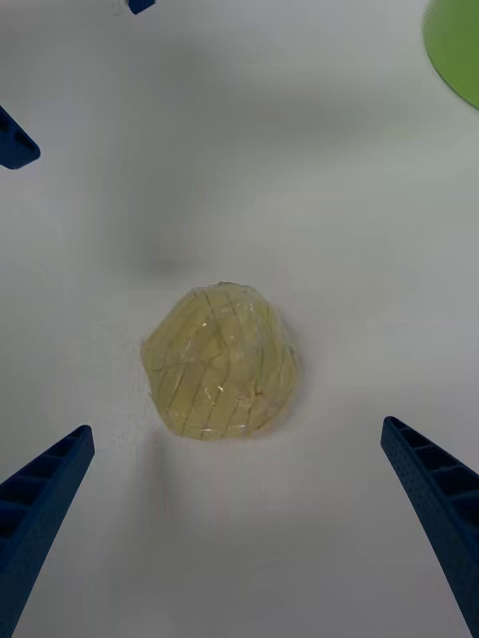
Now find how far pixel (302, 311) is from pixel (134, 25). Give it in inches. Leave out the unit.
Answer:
9.3
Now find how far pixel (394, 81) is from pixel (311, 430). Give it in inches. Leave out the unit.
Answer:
9.3
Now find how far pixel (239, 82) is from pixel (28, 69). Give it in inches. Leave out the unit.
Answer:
5.6
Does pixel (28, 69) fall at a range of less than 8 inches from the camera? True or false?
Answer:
False.
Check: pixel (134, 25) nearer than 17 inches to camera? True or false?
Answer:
True.
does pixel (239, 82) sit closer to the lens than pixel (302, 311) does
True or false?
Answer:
False.
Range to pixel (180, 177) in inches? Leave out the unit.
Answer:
9.3
